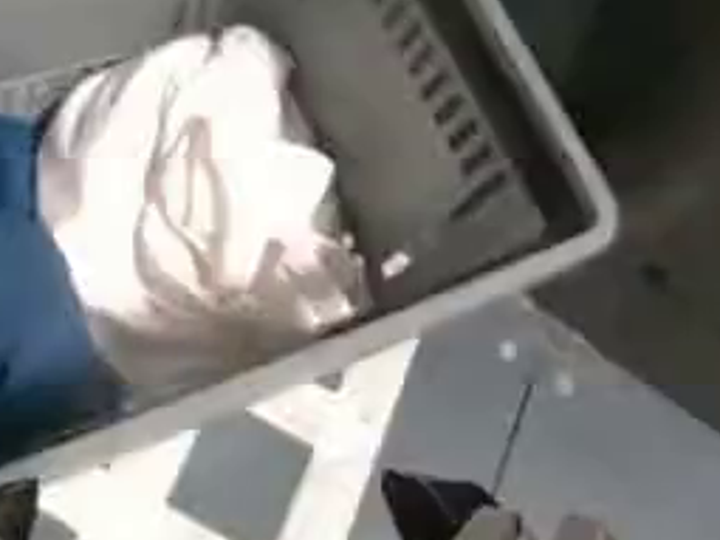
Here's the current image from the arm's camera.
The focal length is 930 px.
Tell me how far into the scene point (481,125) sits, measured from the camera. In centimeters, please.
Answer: 50.3 cm
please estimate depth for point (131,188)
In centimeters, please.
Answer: 55.5 cm
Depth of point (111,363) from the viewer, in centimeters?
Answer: 53.9 cm
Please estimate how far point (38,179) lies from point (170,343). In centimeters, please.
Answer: 13.6 cm
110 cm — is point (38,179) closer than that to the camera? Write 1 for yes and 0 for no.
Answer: 1
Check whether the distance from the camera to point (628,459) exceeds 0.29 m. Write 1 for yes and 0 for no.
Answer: 1
